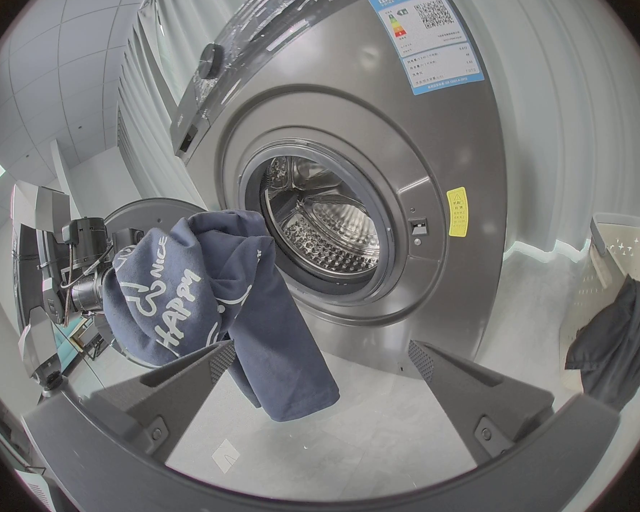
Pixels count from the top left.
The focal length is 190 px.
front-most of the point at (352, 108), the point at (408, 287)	The point at (352, 108).
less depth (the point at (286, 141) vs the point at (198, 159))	The point at (286, 141).
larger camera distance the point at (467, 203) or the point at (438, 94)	The point at (467, 203).
